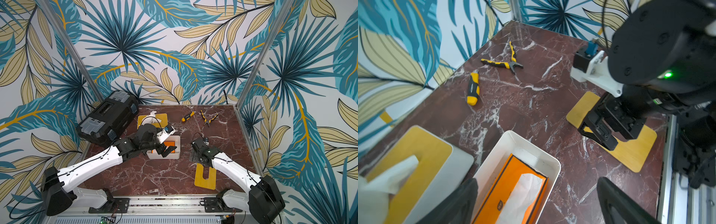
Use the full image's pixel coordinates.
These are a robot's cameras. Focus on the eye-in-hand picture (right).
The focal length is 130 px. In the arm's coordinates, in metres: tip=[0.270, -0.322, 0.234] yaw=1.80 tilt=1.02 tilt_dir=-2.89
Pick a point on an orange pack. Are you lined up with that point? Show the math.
Orange pack: pixel (503, 188)
Where the gripper would land, going straight down: (539, 188)
Error right in the picture: about -0.067 m
Error up in the picture: about 0.000 m
Picture right, in the arm's axes = (cos(yaw), sin(yaw)) = (cos(1.80), sin(1.80)) = (-0.227, 0.974)
Picture up, in the arm's axes = (-sin(yaw), cos(yaw)) = (-0.974, -0.227)
Move = error right * picture right + error up * picture up = -0.067 * (-0.227, 0.974) + 0.000 * (-0.974, -0.227) = (0.015, -0.065) m
Target = tip + move = (0.270, -0.322) + (0.015, -0.065) = (0.285, -0.387) m
Distance to move = sqrt(0.015^2 + (-0.065)^2) = 0.067 m
Lined up (within 0.02 m)? 0.067 >= 0.02, so no
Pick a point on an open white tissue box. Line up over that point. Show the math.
Open white tissue box: pixel (533, 147)
Where the gripper would land, going straight down: (539, 188)
Error right in the picture: about -0.013 m
Error up in the picture: about 0.071 m
Picture right, in the arm's axes = (cos(yaw), sin(yaw)) = (cos(1.80), sin(1.80)) = (-0.227, 0.974)
Picture up, in the arm's axes = (-sin(yaw), cos(yaw)) = (-0.974, -0.227)
Move = error right * picture right + error up * picture up = -0.013 * (-0.227, 0.974) + 0.071 * (-0.974, -0.227) = (-0.066, -0.029) m
Target = tip + move = (0.270, -0.322) + (-0.066, -0.029) = (0.204, -0.351) m
Distance to move = sqrt((-0.066)^2 + (-0.029)^2) = 0.072 m
Lined up already (within 0.02 m)? 0.072 >= 0.02, so no
